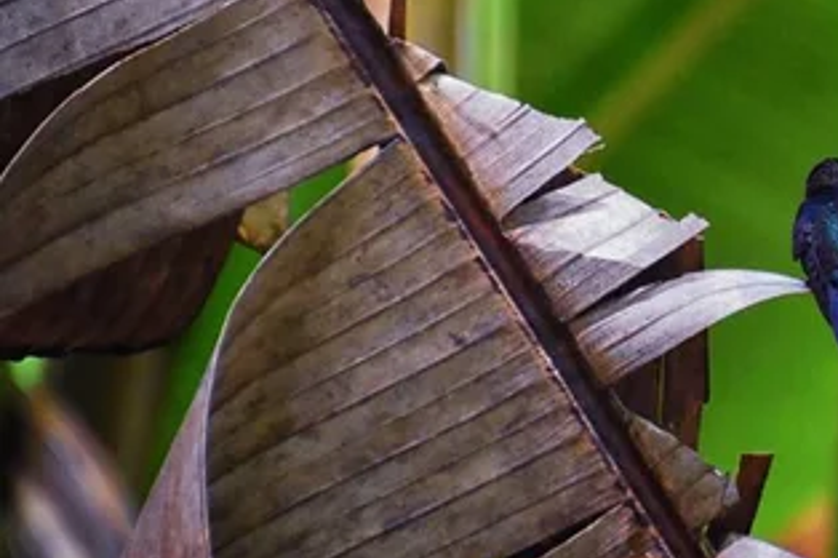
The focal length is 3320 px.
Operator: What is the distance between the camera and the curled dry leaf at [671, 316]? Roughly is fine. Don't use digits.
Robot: One hundred forty-three centimetres.
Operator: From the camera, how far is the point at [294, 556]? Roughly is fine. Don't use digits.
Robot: One hundred forty-two centimetres.
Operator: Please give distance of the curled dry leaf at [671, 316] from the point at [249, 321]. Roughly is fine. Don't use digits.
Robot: Eighteen centimetres.
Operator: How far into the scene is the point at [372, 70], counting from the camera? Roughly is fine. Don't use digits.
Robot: One hundred fifty centimetres.
